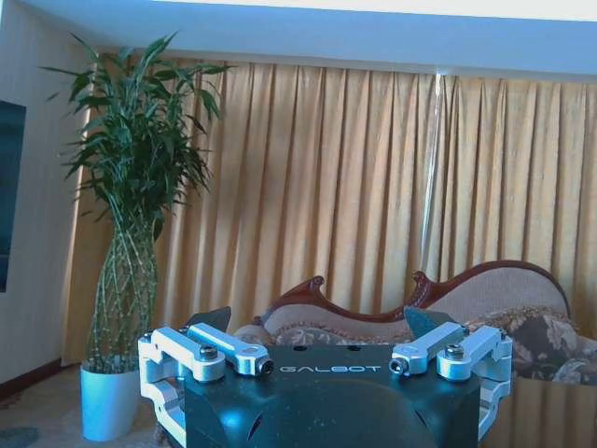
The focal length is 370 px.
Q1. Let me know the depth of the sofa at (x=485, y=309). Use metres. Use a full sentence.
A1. In camera coordinates, the sofa at (x=485, y=309) has a depth of 1.902 m.

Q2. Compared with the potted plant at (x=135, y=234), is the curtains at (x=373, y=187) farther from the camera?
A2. Yes.

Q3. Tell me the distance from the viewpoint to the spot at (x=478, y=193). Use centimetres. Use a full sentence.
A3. The estimated depth of the spot at (x=478, y=193) from the camera is 258.9 cm.

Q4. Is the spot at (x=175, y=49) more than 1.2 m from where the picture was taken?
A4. Yes.

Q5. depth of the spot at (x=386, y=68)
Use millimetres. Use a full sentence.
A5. The distance between the lens and the spot at (x=386, y=68) is 2573 mm.

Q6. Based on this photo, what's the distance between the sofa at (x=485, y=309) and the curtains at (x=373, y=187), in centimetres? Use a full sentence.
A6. From the sofa at (x=485, y=309) to the curtains at (x=373, y=187) it is 108.8 cm.

